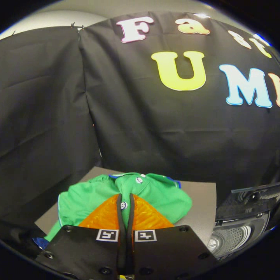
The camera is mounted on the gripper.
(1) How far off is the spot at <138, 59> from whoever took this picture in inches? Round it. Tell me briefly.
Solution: The camera is separated from the spot at <138, 59> by 25 in.
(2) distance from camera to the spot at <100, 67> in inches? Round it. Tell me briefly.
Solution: In camera coordinates, the spot at <100, 67> has a depth of 27 in.
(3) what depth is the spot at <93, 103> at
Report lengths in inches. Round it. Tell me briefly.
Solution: The camera is separated from the spot at <93, 103> by 31 in.
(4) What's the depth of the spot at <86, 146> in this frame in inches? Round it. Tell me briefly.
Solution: The spot at <86, 146> appears at a camera distance of 32 in.
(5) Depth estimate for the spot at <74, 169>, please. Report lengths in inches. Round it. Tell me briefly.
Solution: In camera coordinates, the spot at <74, 169> has a depth of 30 in.
